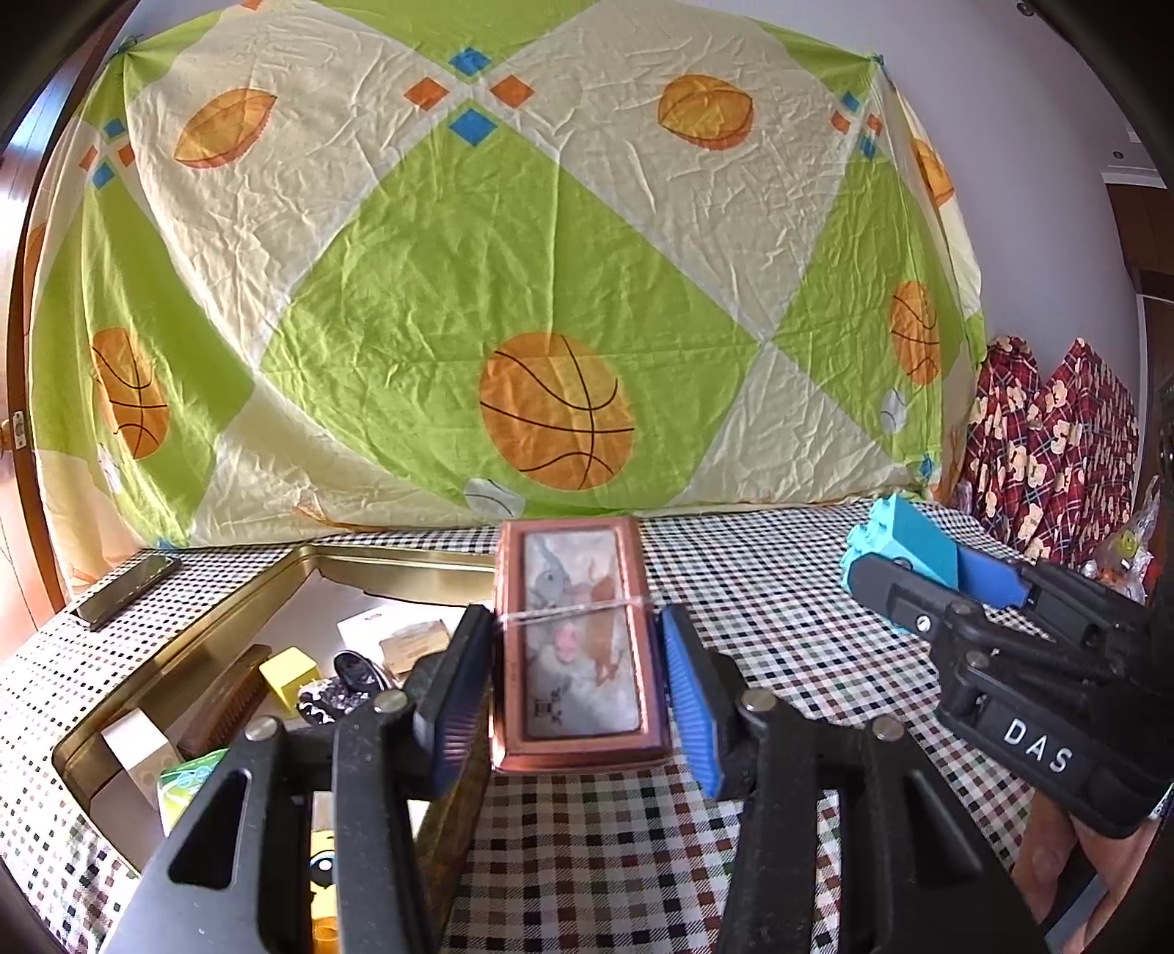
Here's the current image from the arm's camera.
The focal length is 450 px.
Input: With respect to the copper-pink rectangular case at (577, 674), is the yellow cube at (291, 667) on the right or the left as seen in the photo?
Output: left
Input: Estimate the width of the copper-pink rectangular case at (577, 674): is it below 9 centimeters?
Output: yes
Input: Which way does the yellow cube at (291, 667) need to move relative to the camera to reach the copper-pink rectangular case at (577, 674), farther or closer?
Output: closer
